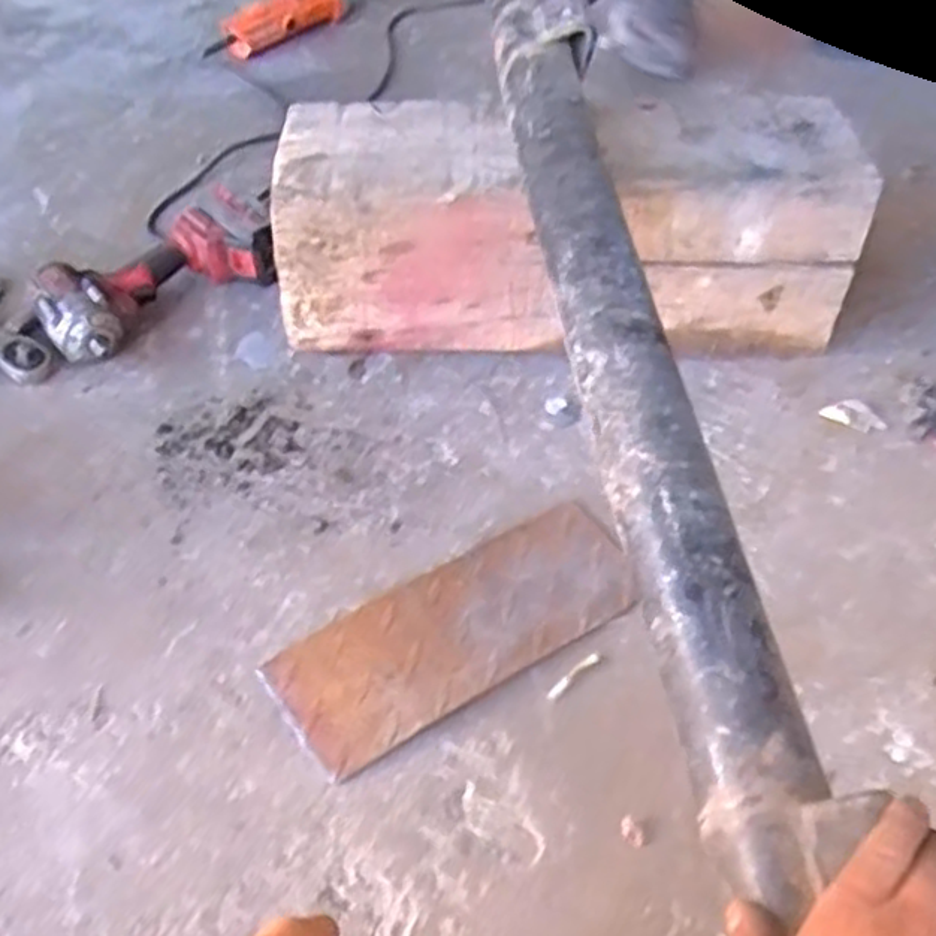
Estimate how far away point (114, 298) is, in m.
0.987
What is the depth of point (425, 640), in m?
0.764
